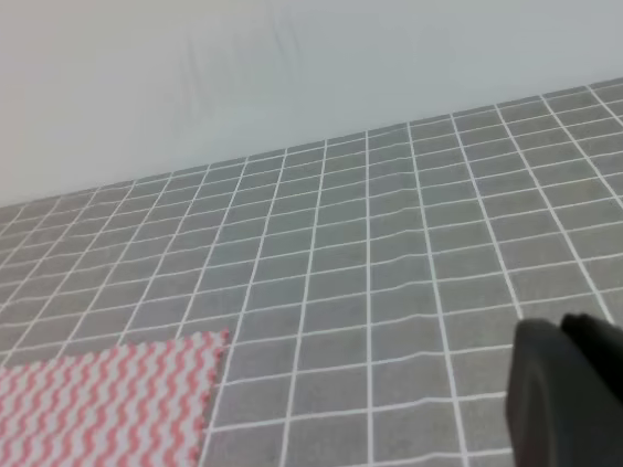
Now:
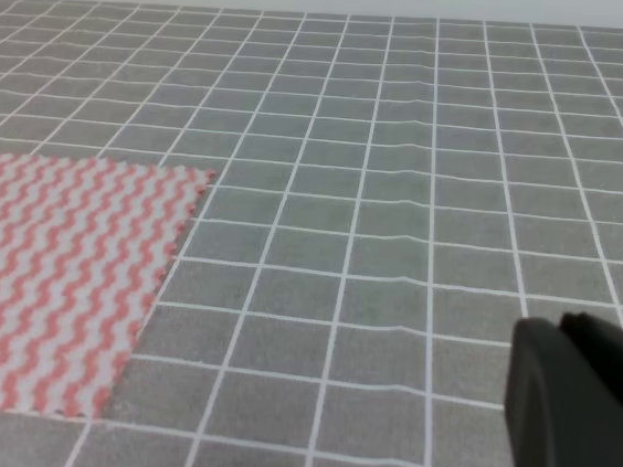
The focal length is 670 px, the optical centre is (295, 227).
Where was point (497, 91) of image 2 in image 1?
[478, 180]
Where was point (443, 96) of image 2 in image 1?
[428, 198]
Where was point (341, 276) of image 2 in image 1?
[367, 411]
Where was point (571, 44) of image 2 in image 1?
[538, 115]
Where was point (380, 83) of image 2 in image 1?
[367, 200]
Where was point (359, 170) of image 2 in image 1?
[364, 294]
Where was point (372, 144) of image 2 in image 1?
[371, 263]
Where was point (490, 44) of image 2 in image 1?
[462, 134]
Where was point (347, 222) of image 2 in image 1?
[362, 351]
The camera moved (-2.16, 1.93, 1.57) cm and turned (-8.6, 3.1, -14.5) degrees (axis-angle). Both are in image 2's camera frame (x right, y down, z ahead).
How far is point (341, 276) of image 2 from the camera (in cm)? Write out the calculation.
Match in image 1: (367, 411)
Lens distortion: small
With the camera's turn undone = (367, 411) rotated by (8.6, -3.1, 14.5) degrees = (295, 314)
Parallax in x = 295 - 341 = -46 px
Pixels from centre = 295 - 295 = 0 px
Depth = (focal length * move right - pixels from centre * move ahead) / parallax = (670 * (-2.16) - 0 * 1.57) / (-46) = (-1447.2 - 0) / (-46) = -1447.2 / (-46) = 31.5 cm
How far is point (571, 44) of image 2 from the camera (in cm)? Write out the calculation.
Match in image 1: (538, 115)
Lens distortion: small
With the camera's turn undone = (538, 115) rotated by (8.6, -3.1, 14.5) degrees = (538, 74)
Parallax in x = 538 - 571 = -33 px
Pixels from centre = 538 - 295 = 243 px
Depth = (focal length * move right - pixels from centre * move ahead) / parallax = (670 * (-2.16) - 243 * 1.57) / (-33) = (-1447.2 - 381.51) / (-33) = -1828.71 / (-33) = 55.4 cm
